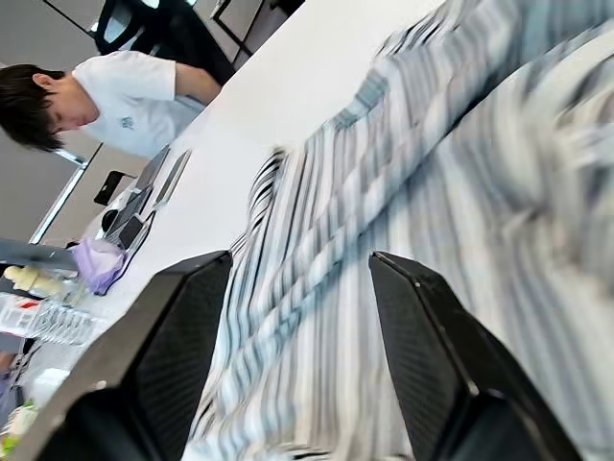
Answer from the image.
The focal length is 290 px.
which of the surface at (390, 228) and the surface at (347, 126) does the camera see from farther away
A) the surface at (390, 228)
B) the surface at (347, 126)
B
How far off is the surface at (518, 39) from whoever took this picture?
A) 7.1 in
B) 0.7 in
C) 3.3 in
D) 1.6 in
A
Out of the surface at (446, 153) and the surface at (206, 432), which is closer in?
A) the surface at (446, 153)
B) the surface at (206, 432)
A
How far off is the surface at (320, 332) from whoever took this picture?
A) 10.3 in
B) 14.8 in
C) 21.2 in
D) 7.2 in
D
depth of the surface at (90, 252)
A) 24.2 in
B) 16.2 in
A
